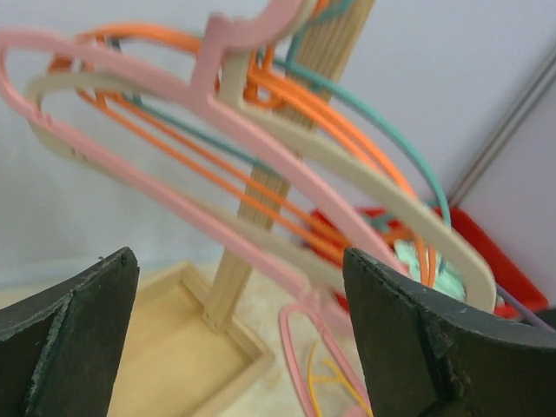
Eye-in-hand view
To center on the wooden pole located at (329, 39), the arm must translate right.
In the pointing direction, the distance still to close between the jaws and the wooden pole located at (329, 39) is 0.216 meters.
